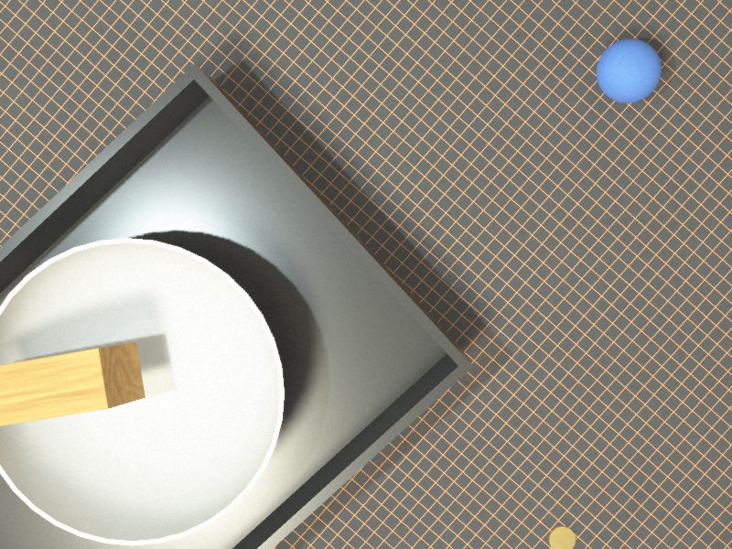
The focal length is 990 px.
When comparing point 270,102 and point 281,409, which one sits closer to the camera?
point 281,409

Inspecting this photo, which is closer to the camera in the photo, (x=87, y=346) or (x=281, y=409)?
(x=281, y=409)

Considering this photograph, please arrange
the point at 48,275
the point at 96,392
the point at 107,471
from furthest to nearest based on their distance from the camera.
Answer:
the point at 107,471, the point at 48,275, the point at 96,392

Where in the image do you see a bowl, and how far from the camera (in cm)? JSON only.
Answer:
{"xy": [187, 407], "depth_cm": 70.4}

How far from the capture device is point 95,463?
2.266 ft

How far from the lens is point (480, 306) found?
0.704 meters

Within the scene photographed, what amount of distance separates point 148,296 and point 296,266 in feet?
0.345

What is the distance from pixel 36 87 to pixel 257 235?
18.8 centimetres

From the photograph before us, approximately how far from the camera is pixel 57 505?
652mm

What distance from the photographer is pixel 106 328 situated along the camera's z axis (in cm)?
69.9

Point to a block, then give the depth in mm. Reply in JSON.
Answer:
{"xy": [69, 383], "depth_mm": 606}

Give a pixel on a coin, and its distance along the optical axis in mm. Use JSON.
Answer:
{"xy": [562, 538], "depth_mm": 711}

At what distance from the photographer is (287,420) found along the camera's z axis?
708mm

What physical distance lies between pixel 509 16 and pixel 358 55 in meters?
0.109

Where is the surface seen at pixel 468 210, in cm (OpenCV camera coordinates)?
(7.3, -4.5, 70.0)

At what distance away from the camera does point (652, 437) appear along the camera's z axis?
70.8cm

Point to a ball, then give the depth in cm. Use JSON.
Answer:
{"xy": [629, 70], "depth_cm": 65.1}

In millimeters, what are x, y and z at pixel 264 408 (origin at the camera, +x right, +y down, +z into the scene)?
(-68, 91, 670)

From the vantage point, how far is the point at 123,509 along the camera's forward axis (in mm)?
671

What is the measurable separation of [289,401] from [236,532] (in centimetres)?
10.3

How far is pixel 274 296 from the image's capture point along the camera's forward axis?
0.702 metres
